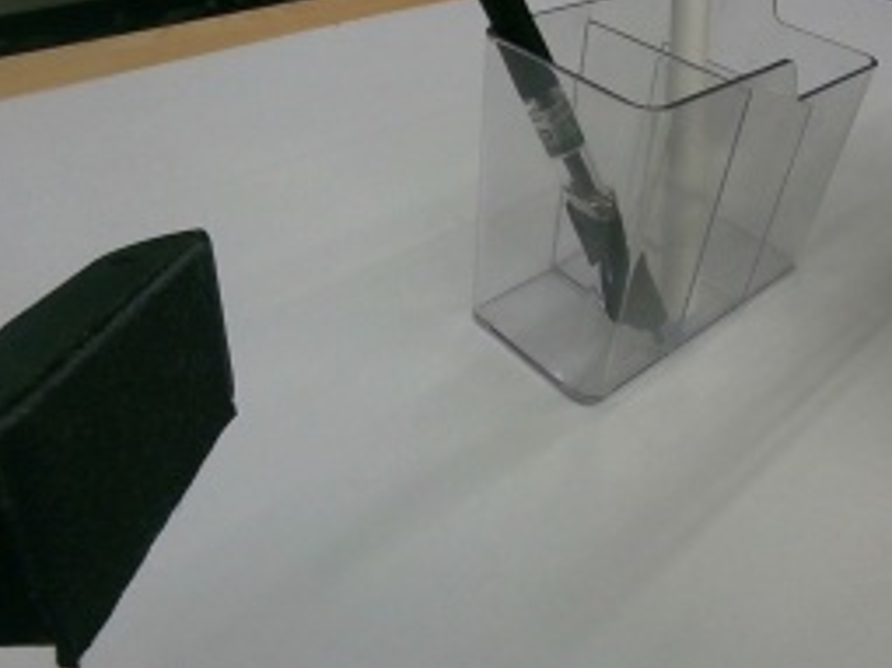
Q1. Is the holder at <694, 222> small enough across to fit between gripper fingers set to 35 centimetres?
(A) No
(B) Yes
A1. B

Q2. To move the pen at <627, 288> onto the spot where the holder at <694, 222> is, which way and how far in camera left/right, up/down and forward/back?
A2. Right by 2.0 centimetres, up by 1.9 centimetres, forward by 0.4 centimetres

